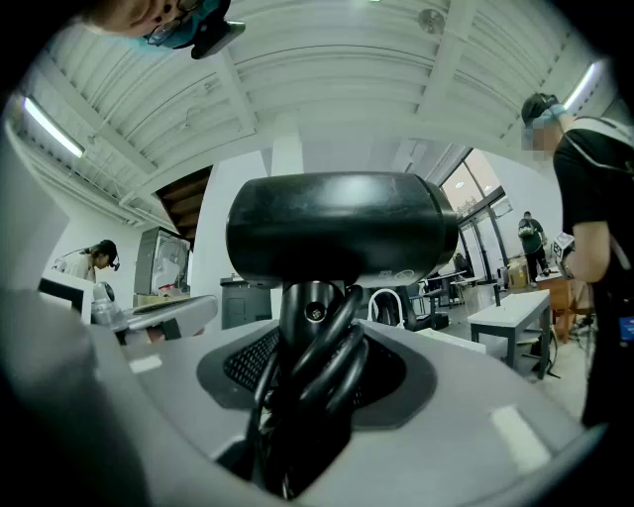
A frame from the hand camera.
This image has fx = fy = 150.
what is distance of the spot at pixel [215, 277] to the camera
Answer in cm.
Around 119.9 cm.

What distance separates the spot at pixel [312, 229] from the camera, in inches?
Looks like 3.2 in.

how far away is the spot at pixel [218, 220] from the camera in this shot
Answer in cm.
That's 137.0 cm.

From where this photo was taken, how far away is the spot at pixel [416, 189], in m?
It's about 0.085 m away.

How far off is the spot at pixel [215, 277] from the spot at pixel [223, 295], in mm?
Around 199 mm, point to point.

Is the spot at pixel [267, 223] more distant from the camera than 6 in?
No.

